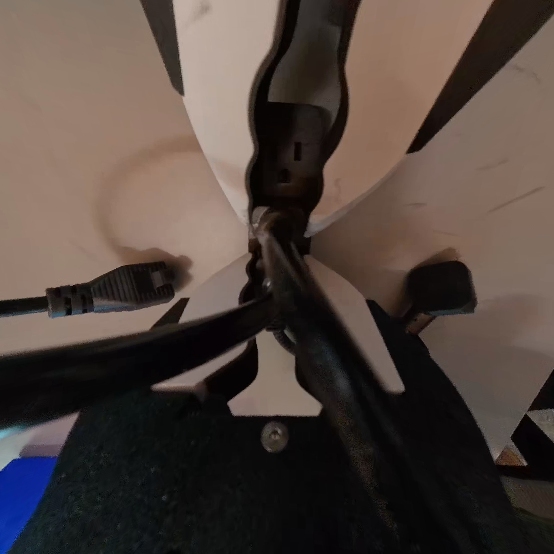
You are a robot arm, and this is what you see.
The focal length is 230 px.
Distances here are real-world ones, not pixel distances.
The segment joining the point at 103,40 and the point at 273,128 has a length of 105 mm.
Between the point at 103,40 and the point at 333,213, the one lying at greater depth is the point at 103,40.
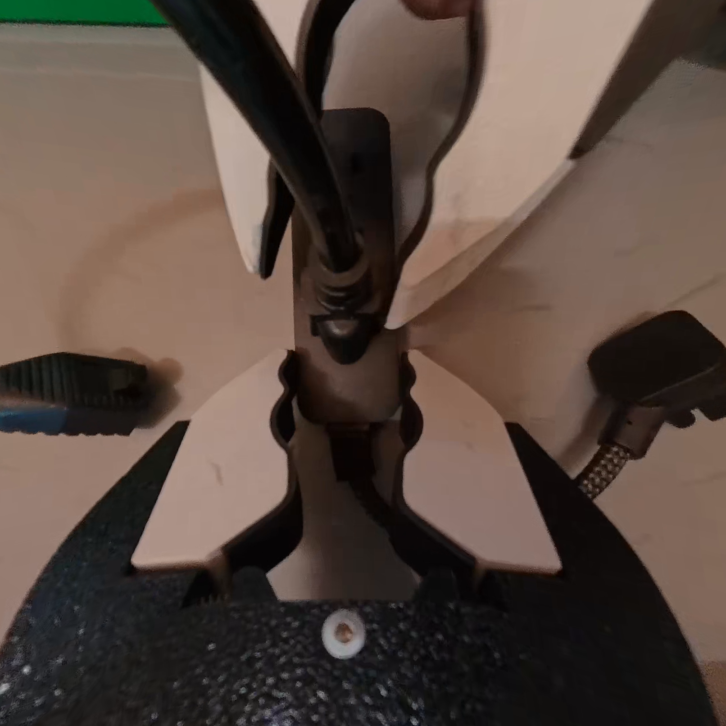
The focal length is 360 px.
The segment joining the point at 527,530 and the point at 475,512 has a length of 9 mm.
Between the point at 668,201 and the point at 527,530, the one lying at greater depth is the point at 668,201.
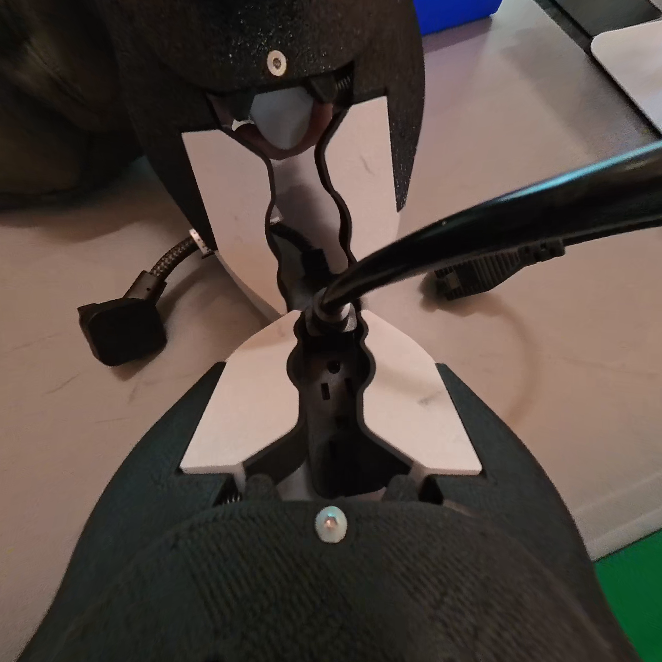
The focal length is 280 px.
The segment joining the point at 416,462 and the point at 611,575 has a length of 162 mm.
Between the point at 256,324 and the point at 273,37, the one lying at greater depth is the point at 256,324.
